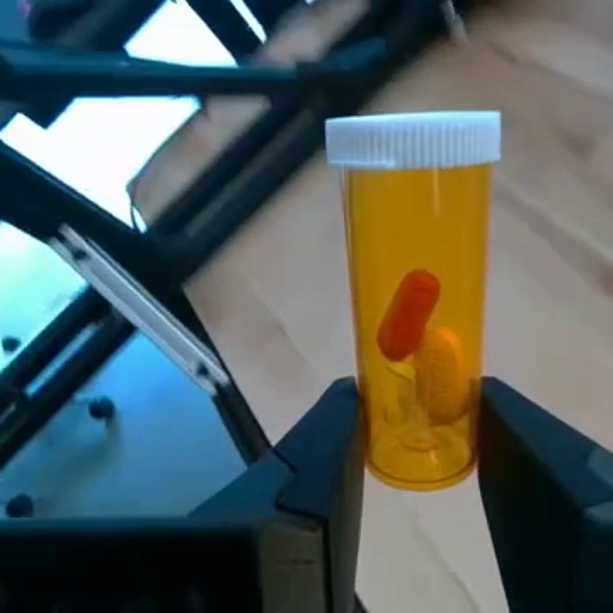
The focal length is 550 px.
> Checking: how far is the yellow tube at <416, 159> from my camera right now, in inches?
3.1 in
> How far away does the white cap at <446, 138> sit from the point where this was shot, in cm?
7.8 cm
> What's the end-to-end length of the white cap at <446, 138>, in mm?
26 mm
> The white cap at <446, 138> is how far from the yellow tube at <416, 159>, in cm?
0.5 cm
